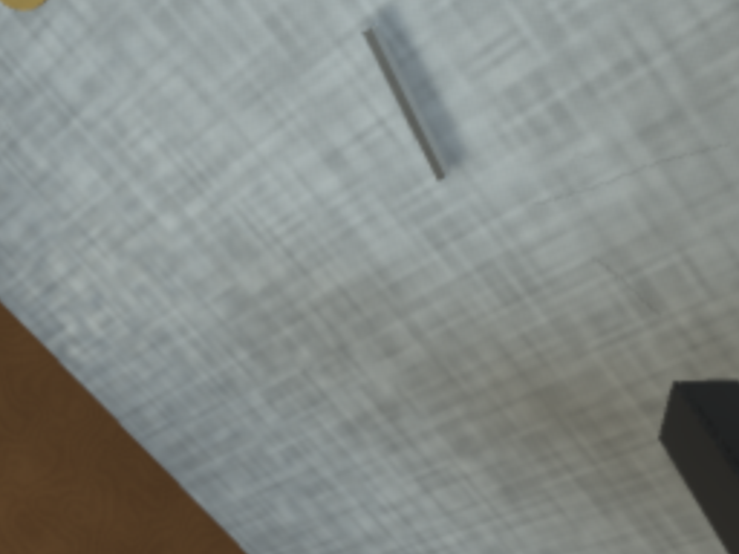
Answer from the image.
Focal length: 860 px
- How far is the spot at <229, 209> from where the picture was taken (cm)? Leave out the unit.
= 26.2
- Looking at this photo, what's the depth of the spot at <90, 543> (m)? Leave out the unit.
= 0.564
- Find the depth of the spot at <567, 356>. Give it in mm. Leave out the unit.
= 266
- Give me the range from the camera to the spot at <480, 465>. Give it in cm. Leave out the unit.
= 29.6
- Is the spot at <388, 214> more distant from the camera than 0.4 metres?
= no
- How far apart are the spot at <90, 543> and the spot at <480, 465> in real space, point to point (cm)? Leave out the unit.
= 36.9
